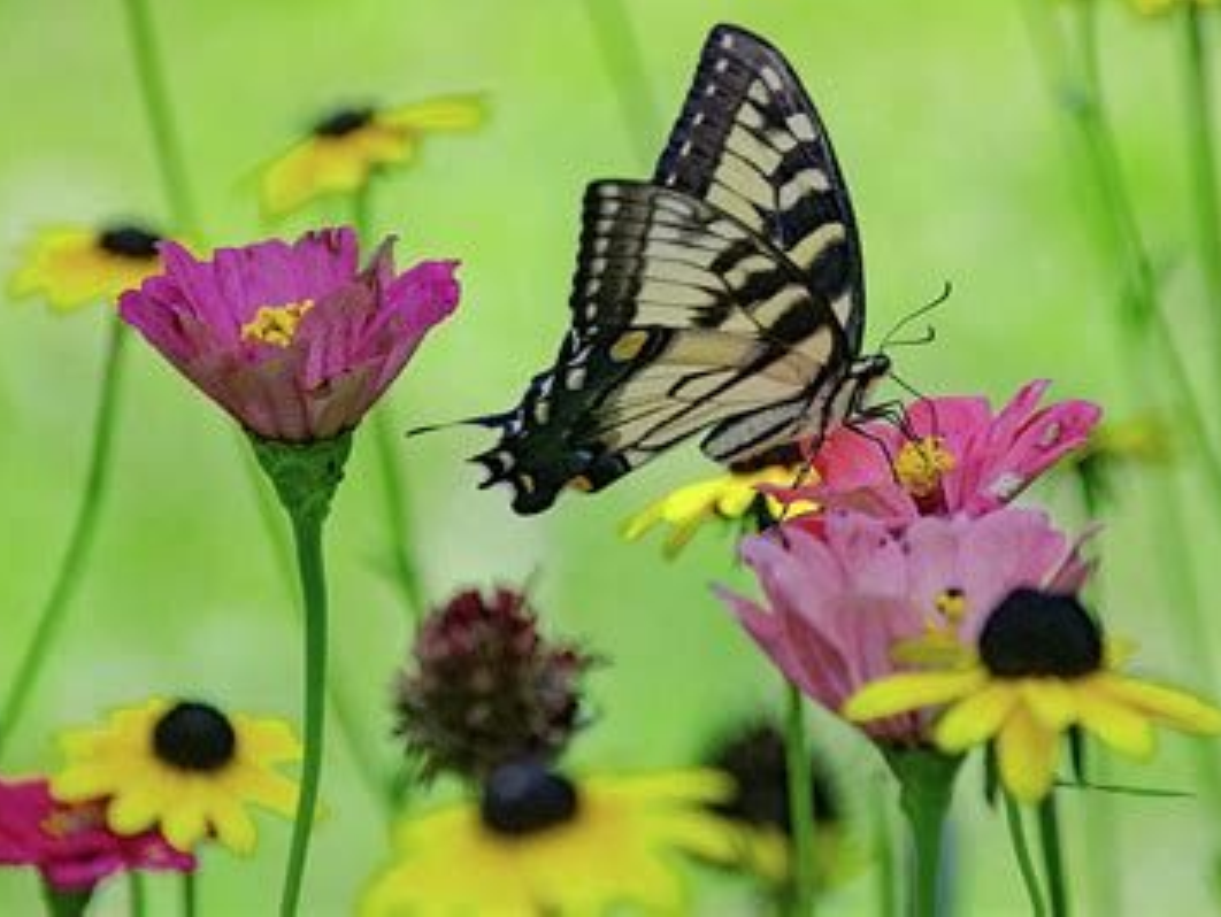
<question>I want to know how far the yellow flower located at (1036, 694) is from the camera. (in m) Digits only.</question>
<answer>0.669</answer>
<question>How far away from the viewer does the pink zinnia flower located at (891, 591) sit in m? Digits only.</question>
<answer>0.677</answer>
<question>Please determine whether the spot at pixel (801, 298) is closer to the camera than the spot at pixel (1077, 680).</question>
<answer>No.</answer>
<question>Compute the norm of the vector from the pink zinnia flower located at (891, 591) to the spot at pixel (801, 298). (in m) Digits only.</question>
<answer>0.217</answer>
